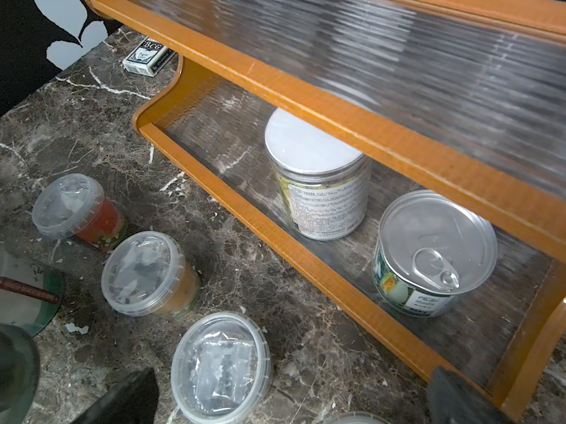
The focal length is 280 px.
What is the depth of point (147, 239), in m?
0.256
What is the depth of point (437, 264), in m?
0.187
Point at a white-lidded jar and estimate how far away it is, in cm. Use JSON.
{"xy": [221, 375], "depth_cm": 19.6}
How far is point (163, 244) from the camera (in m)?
0.253
